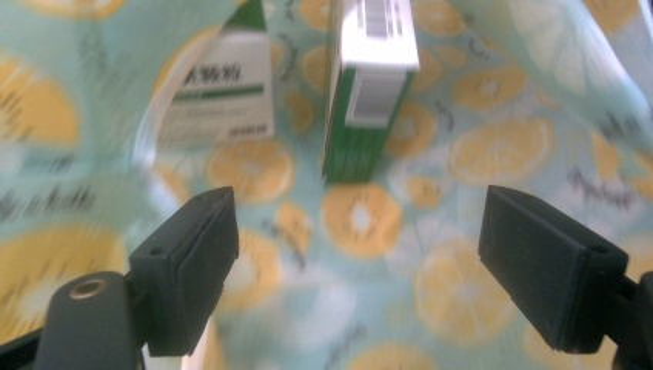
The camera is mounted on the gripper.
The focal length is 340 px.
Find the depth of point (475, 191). 20.1 centimeters
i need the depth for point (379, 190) 19.6 centimeters
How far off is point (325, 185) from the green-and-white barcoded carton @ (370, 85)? 7.6 centimeters
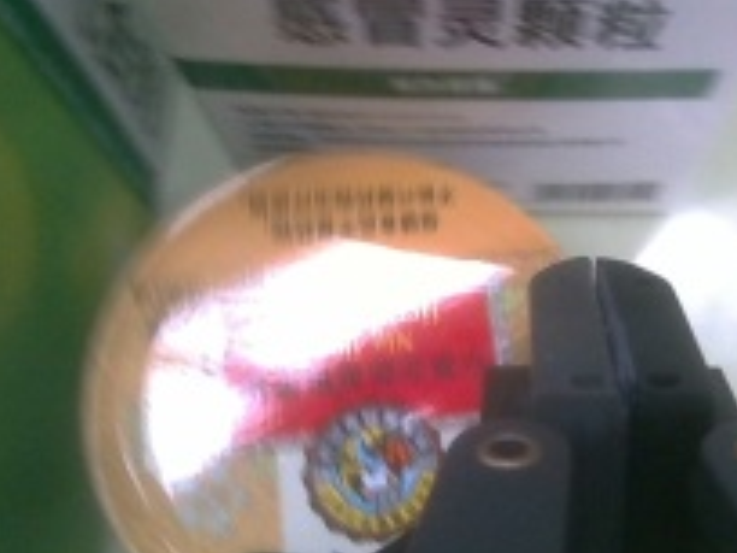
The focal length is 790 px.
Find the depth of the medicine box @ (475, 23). 9.4 centimeters
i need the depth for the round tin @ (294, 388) 11.3 centimeters
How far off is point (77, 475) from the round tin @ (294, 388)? 4.2 centimeters
